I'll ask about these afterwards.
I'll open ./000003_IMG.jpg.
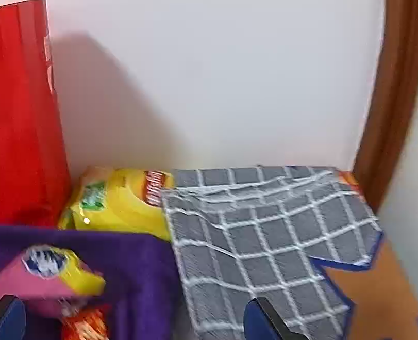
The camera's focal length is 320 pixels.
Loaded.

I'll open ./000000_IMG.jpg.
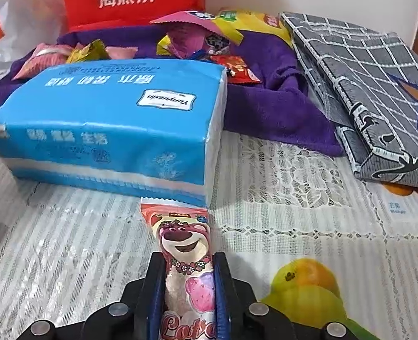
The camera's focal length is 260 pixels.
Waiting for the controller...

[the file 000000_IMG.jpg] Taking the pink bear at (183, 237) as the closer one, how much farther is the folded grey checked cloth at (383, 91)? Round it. 5 inches
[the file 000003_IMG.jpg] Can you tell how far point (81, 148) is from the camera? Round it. 16 inches
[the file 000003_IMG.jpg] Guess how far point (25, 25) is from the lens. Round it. 9 inches
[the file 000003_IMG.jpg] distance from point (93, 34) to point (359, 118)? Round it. 16 inches
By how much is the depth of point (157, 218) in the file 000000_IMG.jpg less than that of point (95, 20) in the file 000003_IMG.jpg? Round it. 8 inches
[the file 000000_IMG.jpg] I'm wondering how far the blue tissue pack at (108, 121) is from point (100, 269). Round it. 3 inches
